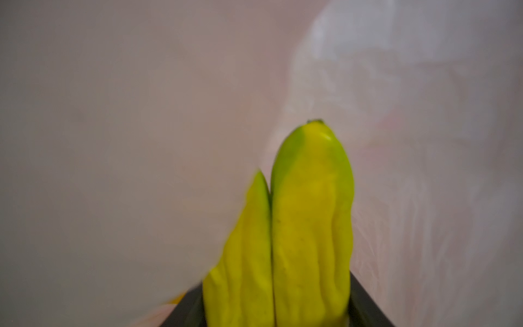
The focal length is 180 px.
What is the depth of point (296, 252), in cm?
6.7
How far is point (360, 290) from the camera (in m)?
0.068
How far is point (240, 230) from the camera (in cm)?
6.7
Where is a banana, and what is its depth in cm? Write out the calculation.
Pixel: (311, 178)
Edges: (272, 223), (350, 223)
Apparent span = 350 − 272 = 78 px
Physical span ≈ 2.8 cm
Depth = focal length × physical span / apparent span = 180 × 2.8 / 78 = 6.5 cm
